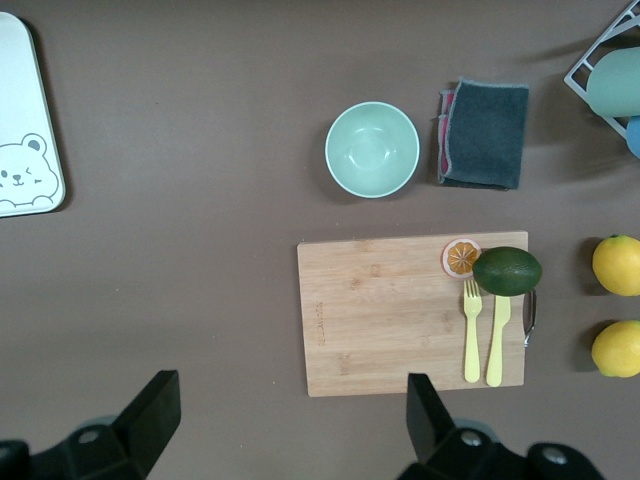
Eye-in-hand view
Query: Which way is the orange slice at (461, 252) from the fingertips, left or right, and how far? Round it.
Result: Looks like 21 cm to the right.
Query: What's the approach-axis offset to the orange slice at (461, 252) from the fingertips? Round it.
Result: Close to 38 cm.
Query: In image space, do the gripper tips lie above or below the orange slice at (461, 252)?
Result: The gripper tips appear below the orange slice at (461, 252) in the camera image.
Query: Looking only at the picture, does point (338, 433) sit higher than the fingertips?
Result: No.
